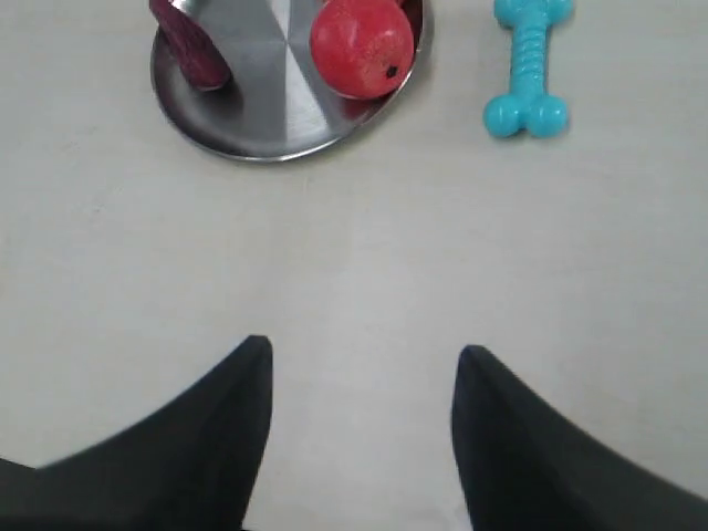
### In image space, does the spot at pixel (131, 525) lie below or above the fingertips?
below

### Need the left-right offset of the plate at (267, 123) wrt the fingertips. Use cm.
left: 7 cm

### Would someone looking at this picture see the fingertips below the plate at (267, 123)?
yes

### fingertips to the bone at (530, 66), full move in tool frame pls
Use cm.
right: 14 cm; up: 5 cm; forward: 33 cm

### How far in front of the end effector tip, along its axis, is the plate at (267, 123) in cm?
approximately 39 cm

